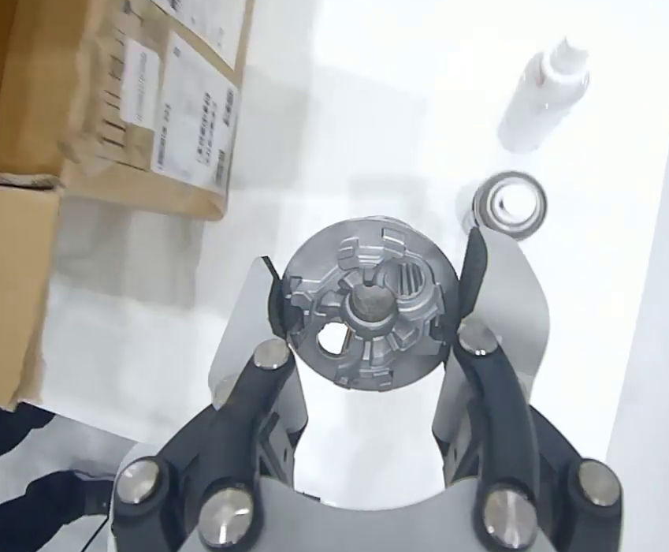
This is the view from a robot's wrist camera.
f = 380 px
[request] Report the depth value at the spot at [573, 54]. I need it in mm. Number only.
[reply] 165
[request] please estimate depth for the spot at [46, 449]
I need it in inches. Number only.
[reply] 46.8
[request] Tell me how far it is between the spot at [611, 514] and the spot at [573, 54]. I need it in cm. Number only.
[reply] 19.6
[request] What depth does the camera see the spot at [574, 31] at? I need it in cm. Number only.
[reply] 26.9
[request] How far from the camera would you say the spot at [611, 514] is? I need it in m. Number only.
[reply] 0.065
